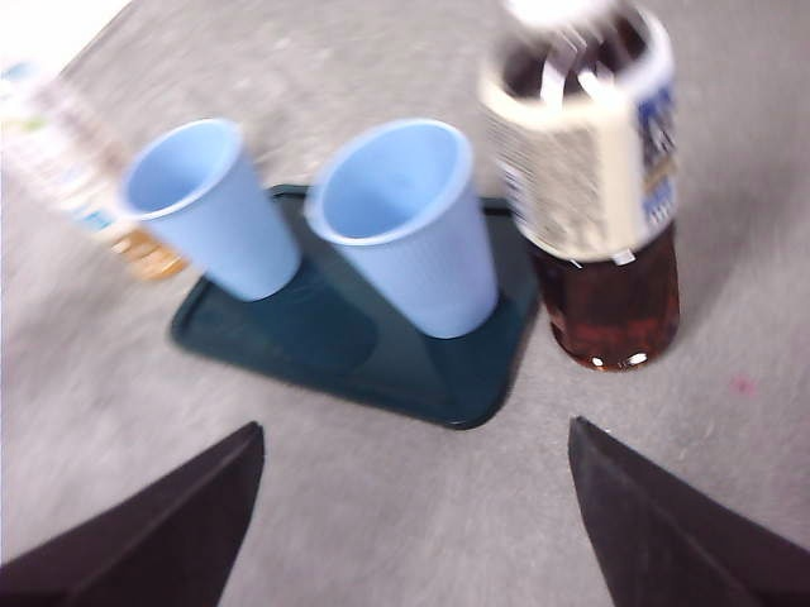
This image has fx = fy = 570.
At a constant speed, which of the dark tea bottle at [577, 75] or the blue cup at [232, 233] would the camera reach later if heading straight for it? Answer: the blue cup
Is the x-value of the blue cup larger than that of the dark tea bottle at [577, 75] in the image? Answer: no
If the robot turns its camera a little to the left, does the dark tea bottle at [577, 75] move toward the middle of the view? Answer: no
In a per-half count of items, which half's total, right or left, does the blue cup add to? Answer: left
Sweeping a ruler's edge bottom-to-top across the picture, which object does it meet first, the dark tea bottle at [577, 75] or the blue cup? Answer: the blue cup
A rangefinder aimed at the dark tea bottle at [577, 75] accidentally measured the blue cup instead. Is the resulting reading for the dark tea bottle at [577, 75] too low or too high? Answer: too high
